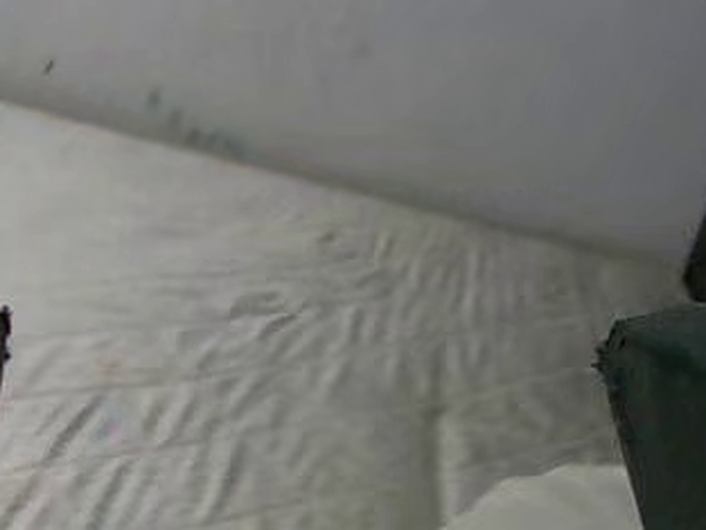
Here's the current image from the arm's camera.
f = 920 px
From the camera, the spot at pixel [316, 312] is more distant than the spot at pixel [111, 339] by 0.140 m.
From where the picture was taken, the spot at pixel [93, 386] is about 0.797 m away.
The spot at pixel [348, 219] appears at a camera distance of 1.262 m.
